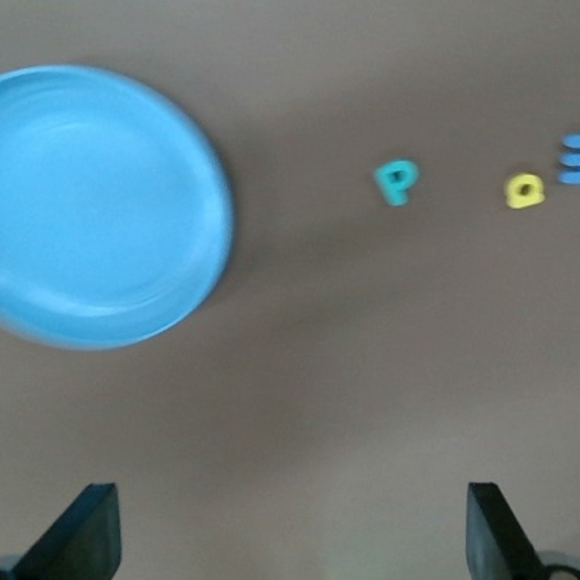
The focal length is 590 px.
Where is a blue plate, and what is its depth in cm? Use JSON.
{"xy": [72, 201], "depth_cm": 41.1}
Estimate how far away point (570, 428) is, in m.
0.55
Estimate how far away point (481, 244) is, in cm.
46.8
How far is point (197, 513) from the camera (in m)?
0.54
